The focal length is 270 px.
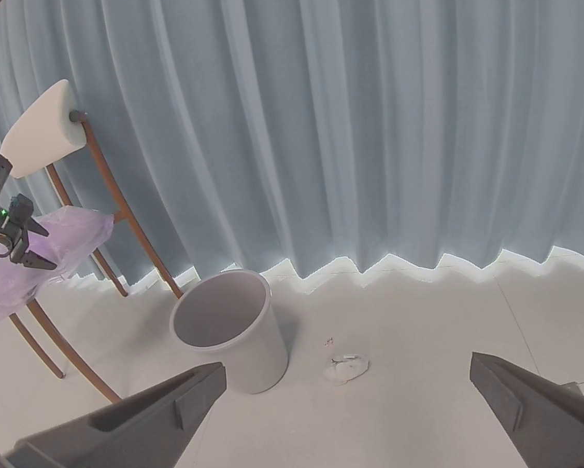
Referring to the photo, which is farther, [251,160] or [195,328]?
[251,160]

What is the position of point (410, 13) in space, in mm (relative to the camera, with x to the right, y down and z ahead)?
(232, -484, 441)

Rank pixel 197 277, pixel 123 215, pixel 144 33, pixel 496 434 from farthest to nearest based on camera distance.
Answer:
1. pixel 197 277
2. pixel 123 215
3. pixel 144 33
4. pixel 496 434

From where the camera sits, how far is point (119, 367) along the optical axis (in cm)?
68.4

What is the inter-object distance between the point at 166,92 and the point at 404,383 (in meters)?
0.979

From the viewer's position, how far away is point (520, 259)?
0.698m

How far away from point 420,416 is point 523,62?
0.810 m

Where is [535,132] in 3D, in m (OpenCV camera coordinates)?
(0.584, -0.259, 0.464)

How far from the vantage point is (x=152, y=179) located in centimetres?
81.0

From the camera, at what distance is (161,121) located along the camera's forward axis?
29.67 inches

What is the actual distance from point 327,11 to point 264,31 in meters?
0.153

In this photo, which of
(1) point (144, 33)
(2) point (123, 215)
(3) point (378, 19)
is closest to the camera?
(3) point (378, 19)

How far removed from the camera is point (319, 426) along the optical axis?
1.560ft

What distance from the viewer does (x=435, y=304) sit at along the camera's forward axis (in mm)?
666

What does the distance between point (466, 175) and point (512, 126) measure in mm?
171

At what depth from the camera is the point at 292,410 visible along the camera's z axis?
518 mm

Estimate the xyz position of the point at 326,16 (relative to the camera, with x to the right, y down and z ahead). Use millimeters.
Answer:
(54, -480, 494)

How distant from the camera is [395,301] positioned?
2.359ft

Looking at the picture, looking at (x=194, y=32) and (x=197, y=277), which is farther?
(x=197, y=277)

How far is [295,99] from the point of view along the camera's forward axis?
2.095ft

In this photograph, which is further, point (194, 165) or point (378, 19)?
point (194, 165)

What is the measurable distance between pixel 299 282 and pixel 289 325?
0.180m

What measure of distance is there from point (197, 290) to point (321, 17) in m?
0.700
